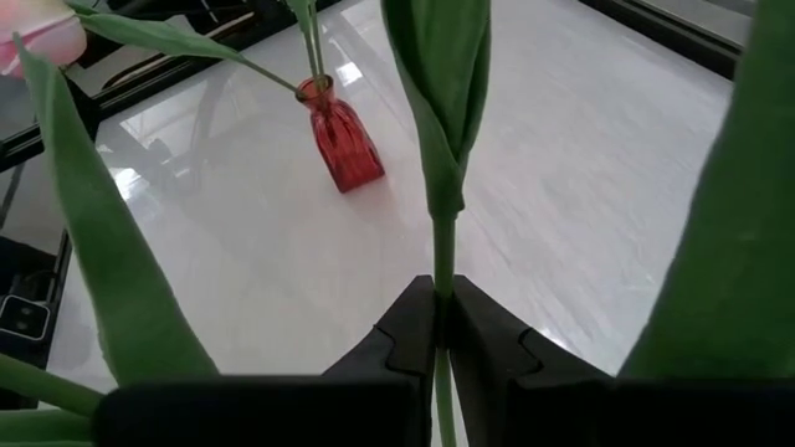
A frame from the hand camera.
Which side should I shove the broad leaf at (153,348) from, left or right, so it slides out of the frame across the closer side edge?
right
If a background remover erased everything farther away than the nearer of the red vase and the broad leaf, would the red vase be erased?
yes
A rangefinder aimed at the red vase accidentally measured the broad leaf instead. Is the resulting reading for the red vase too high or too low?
too low
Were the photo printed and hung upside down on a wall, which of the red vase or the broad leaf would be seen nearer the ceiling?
the broad leaf
